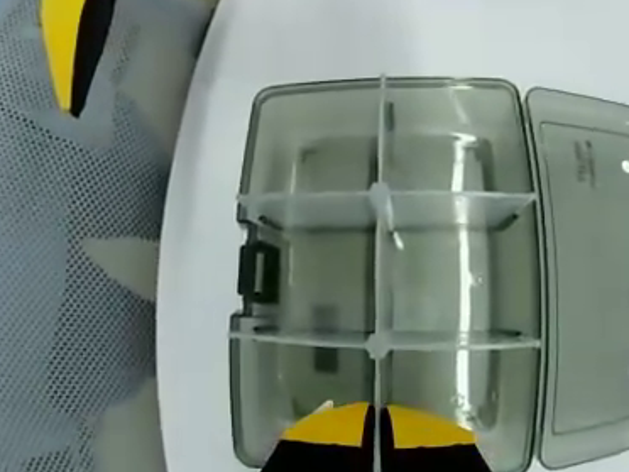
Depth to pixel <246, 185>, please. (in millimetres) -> 143 mm
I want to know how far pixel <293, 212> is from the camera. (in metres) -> 0.152 m
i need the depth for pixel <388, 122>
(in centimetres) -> 16.4 cm
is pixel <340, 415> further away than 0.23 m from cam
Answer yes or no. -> no
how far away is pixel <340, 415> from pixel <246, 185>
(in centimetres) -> 9.4 cm
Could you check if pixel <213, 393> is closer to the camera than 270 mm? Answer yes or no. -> yes
